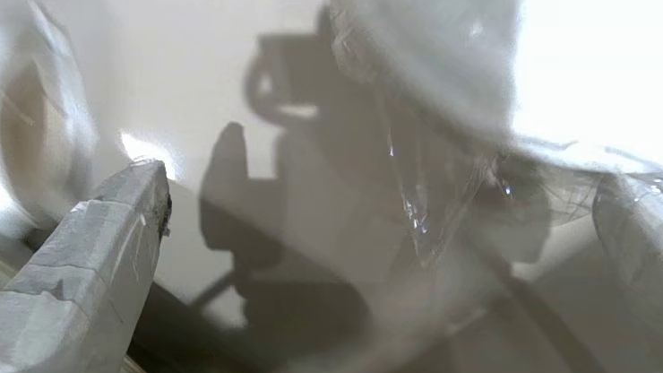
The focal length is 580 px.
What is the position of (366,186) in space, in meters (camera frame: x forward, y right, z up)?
(0.230, 0.014, 0.000)

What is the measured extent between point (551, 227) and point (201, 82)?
0.15 m

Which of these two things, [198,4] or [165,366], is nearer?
[198,4]

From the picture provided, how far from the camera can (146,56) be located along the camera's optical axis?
0.717 ft

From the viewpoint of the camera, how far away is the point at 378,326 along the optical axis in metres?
0.26

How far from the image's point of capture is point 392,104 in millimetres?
218

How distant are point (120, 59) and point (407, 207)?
124mm

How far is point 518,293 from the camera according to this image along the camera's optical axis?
0.25 metres

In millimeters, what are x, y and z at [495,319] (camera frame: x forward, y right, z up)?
(248, 71, -57)

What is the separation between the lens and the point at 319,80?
0.21 meters

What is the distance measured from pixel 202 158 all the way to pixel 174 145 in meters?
0.01

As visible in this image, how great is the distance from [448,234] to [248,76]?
0.10m

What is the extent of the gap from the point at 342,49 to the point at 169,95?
0.07m

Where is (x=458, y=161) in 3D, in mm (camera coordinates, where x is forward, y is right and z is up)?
(226, 49, 9)

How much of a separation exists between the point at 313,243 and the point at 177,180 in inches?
2.41

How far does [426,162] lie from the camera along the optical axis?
22.5 centimetres

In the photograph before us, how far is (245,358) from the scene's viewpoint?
267 mm

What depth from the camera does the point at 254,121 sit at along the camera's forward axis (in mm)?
224

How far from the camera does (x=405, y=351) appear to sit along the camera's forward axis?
259mm
